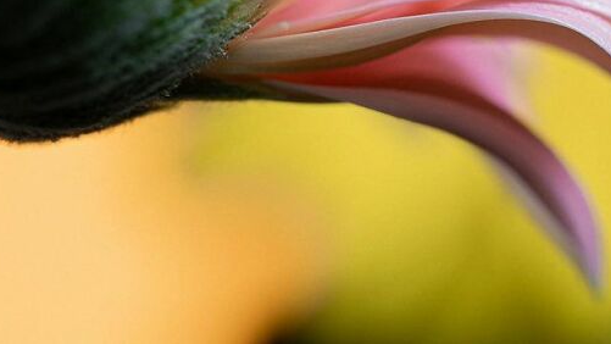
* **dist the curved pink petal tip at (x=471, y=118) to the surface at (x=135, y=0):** 18 mm
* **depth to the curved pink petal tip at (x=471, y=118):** 73 mm
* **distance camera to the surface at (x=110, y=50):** 60 mm
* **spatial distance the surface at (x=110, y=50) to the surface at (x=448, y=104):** 17 mm
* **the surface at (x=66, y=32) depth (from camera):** 60 mm
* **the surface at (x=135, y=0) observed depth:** 60 mm
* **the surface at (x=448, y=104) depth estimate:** 72 mm
